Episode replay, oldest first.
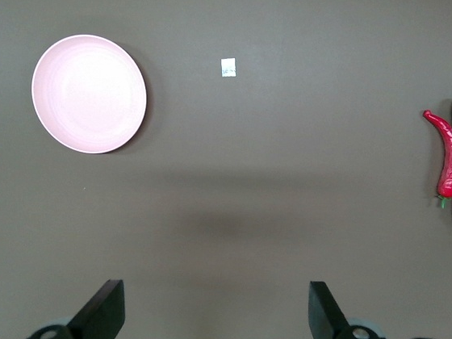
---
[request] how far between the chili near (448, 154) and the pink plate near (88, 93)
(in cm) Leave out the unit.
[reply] 64.5
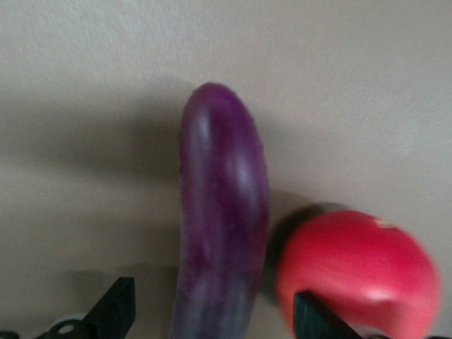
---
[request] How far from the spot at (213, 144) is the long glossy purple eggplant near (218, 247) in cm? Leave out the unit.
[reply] 4.2
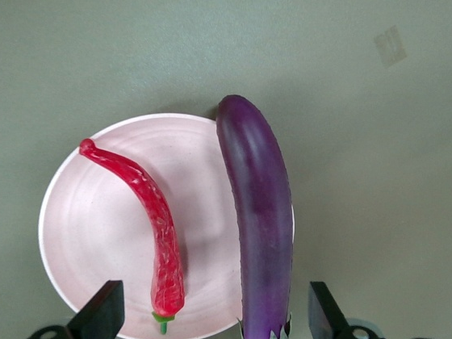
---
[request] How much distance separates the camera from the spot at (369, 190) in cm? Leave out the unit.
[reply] 29.2
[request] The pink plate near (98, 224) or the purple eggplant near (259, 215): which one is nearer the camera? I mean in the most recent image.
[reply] purple eggplant
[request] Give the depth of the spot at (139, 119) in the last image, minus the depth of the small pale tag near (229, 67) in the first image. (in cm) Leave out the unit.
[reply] -31.4
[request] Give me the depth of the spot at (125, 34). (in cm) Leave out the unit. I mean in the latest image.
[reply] 23.8
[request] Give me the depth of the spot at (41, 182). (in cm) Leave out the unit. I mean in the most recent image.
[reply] 25.7
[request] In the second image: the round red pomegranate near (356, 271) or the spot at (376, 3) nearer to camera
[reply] round red pomegranate near (356, 271)
